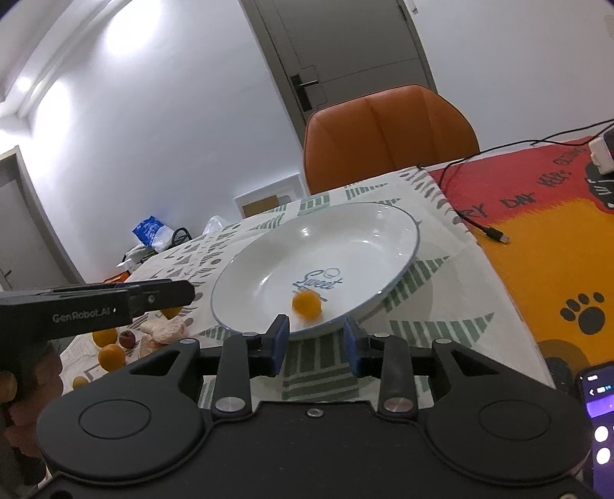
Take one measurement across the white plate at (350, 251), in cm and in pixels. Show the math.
True span ≈ 19.2 cm
Opposite edges: (217, 321), (416, 223)
Apparent span = √((416 - 217)² + (321 - 223)²) = 222 px
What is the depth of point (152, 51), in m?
1.323
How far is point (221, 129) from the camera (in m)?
1.609
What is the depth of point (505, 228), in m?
0.254
